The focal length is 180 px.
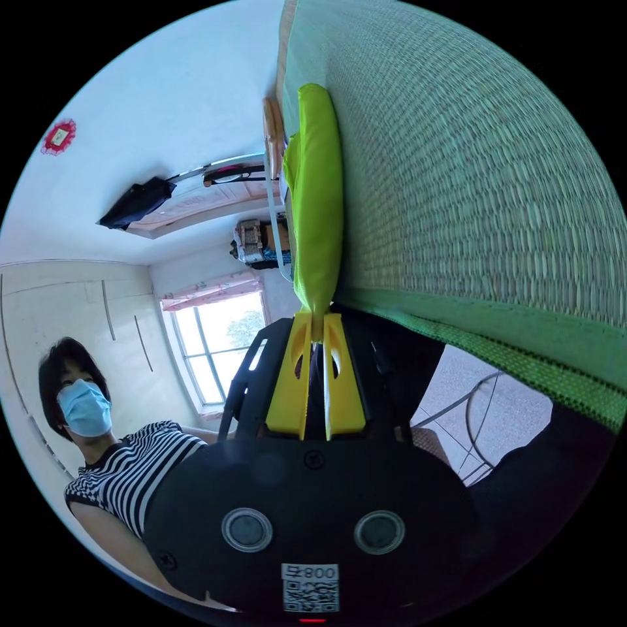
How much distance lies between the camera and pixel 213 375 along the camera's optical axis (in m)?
5.070

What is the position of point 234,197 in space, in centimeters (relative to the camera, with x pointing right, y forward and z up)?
(-129.5, 230.7, 189.8)

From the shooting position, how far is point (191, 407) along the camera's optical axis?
4859mm

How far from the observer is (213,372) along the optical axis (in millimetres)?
5027

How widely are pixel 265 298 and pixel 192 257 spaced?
215.0 centimetres

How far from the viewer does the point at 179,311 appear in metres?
4.395

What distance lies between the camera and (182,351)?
15.456 feet

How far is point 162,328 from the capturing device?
13.717 ft

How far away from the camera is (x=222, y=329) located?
4.675 m

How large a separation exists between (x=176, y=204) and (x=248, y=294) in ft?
9.012

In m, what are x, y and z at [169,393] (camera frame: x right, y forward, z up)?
(-4.263, 4.029, -2.104)

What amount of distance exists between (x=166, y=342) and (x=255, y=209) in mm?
4522

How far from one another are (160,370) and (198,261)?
3.152 meters

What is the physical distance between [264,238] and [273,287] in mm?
1364

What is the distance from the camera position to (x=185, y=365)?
485.0cm

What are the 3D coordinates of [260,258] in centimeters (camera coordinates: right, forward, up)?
(-114.6, 344.9, 121.9)

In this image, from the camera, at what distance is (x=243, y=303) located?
449.4cm

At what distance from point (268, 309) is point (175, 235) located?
272.4 centimetres
